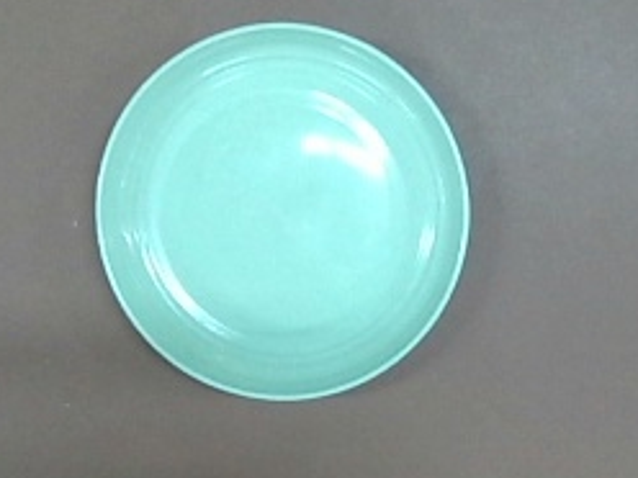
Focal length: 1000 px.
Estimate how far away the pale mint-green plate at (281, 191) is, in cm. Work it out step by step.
Physical span ≈ 19.8 cm
Edge pixels: (284, 24), (284, 399)
Apparent span = 399 - 24 = 375 px
Depth = focal length × physical span / apparent span = 1000 × 19.8 / 375 = 52.8 cm
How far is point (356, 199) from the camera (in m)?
0.543
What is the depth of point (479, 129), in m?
0.538
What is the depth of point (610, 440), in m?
0.568
